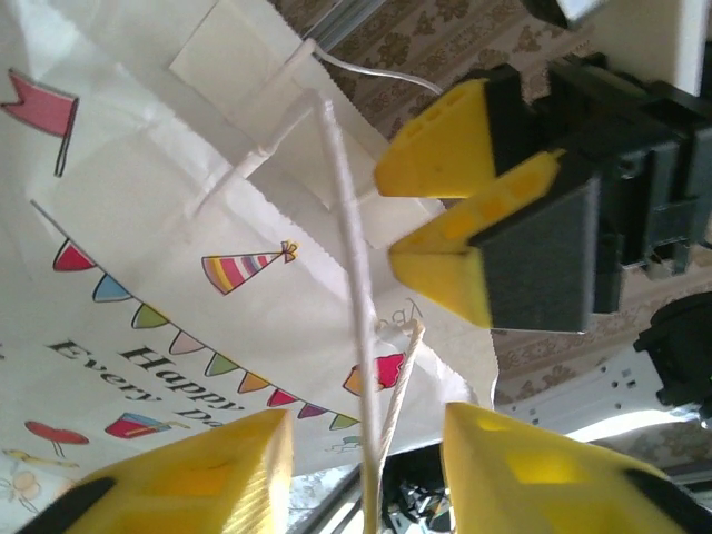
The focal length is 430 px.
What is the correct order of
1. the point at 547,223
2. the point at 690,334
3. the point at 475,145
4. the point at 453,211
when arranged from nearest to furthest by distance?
the point at 547,223
the point at 453,211
the point at 475,145
the point at 690,334

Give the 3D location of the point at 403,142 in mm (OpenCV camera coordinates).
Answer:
(20, -58, 200)

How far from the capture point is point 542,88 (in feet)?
2.39

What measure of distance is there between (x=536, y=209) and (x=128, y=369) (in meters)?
0.15

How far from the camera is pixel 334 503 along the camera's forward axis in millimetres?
451

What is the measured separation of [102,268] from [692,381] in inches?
15.82

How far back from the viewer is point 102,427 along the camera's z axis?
0.643ft

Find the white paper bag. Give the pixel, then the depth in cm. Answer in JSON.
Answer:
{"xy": [144, 221], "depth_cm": 11.9}

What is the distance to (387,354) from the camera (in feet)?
0.53

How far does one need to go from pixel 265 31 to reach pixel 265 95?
30 millimetres

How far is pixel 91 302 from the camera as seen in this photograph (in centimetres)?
13.4

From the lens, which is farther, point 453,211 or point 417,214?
point 417,214

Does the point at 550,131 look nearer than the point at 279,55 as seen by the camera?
Yes

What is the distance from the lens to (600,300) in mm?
143

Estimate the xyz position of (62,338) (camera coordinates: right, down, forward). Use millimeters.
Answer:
(-103, 25, 148)

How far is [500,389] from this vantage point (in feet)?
2.72

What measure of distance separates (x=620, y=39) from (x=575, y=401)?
1.184 feet

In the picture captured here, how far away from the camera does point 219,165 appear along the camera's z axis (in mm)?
117
